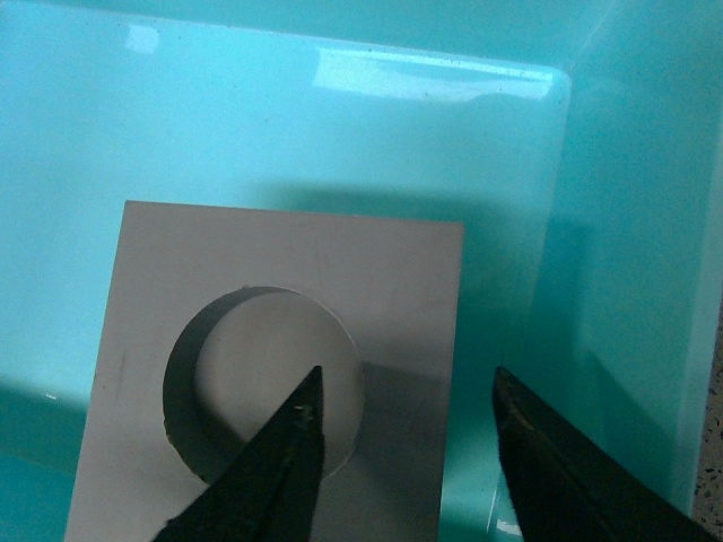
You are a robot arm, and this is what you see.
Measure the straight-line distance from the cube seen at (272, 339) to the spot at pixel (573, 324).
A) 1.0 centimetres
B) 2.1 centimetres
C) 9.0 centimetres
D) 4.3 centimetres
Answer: C) 9.0 centimetres
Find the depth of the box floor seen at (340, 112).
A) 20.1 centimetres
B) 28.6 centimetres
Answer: A) 20.1 centimetres
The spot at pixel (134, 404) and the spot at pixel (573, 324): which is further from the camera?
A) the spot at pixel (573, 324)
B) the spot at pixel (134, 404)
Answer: A) the spot at pixel (573, 324)
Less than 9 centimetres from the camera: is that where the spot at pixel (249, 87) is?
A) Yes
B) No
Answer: B) No
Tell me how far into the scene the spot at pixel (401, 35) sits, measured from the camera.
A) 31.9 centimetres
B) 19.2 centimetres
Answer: B) 19.2 centimetres
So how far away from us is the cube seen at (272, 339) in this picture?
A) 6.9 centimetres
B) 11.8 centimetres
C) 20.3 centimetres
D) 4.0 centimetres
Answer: B) 11.8 centimetres
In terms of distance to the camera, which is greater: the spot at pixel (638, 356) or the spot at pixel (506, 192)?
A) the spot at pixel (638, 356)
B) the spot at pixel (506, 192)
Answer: B) the spot at pixel (506, 192)
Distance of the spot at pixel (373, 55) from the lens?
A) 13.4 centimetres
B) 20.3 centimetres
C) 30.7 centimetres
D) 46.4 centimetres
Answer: B) 20.3 centimetres
